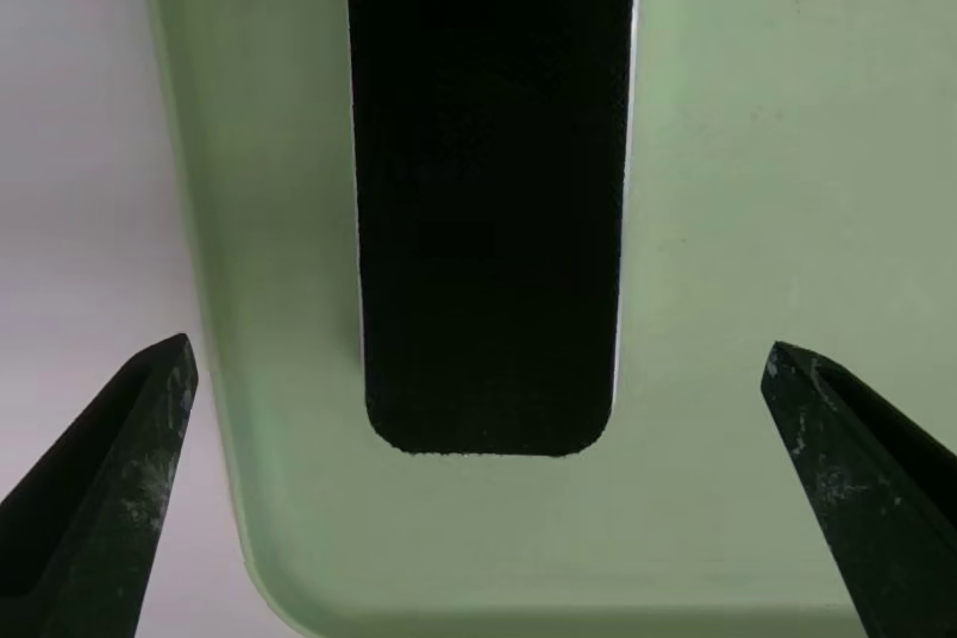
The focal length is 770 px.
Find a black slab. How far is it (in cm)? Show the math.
Position in the image: (488, 210)
Edge pixels: (357, 204), (621, 204)
Size in the image = 621 - 357 = 264 px
Real size ≈ 5.5 cm
Depth = focal length × real size / size in the image = 770 × 5.5 / 264 = 16.0 cm
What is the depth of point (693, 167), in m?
0.18
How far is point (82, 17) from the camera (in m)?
0.19
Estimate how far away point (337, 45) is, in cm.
18.3
